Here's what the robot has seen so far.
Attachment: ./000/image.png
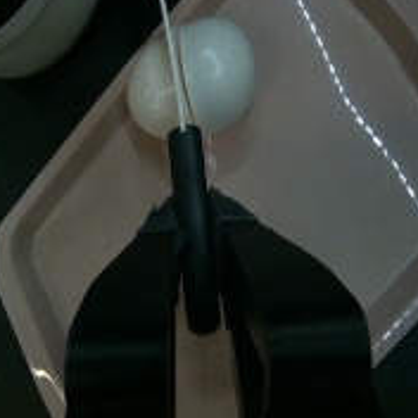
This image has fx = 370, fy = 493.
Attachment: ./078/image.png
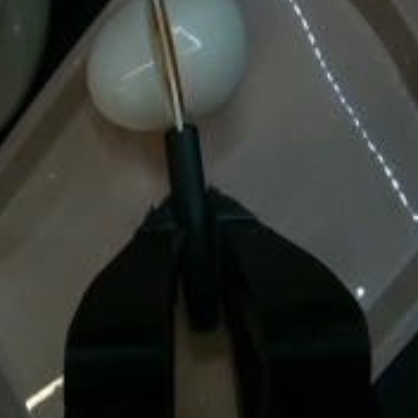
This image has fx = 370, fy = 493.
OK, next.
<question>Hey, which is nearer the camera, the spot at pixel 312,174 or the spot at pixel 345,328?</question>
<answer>the spot at pixel 345,328</answer>
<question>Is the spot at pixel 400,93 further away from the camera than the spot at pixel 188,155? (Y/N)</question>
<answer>Y</answer>
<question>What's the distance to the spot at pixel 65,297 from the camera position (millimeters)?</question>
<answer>159 mm</answer>
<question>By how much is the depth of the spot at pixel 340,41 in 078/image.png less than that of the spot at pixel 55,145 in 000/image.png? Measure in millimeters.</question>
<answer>45 mm</answer>
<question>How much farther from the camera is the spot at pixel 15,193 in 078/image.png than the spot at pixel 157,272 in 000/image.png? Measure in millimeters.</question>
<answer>68 mm</answer>
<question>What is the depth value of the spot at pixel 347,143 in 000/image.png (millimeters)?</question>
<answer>178 mm</answer>
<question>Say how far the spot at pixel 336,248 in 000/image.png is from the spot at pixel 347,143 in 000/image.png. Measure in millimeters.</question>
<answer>37 mm</answer>
